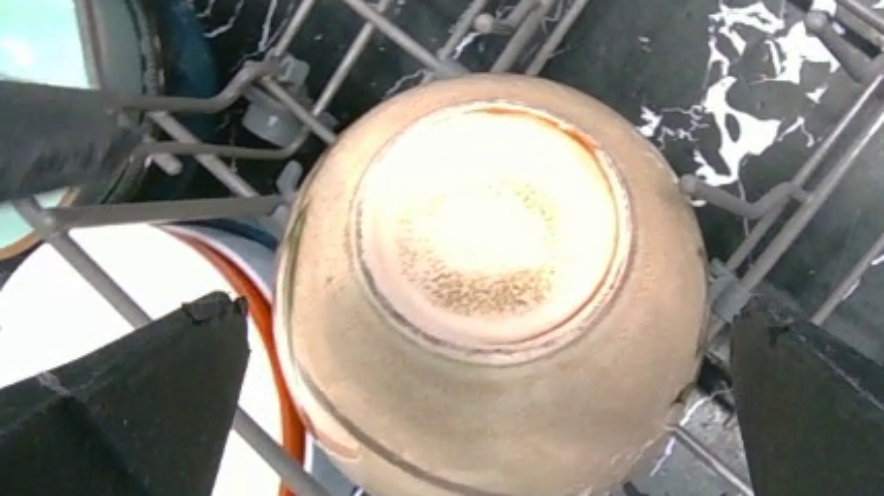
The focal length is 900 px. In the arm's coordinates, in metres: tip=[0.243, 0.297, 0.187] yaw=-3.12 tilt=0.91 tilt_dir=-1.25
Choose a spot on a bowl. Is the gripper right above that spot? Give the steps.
Bowl: at (492, 282)
Spot straight below the gripper: (552, 292)
Error right in the picture ~ -0.013 m
Error up in the picture ~ 0.001 m
Picture right, in the arm's axes = (cos(yaw), sin(yaw)) = (cos(-3.12), sin(-3.12)) = (-1.000, -0.022)
Picture up, in the arm's axes = (-sin(yaw), cos(yaw)) = (0.022, -1.000)
Move = error right * picture right + error up * picture up = -0.013 * (-1.000, -0.022) + 0.001 * (0.022, -1.000) = (0.013, -0.001) m
Target = tip + move = (0.243, 0.297) + (0.013, -0.001) = (0.256, 0.296) m
Length of the move = sqrt(0.013**2 + (-0.001)**2) = 0.013 m
Lined up (within 0.02 m)? 0.013 < 0.02, so yes
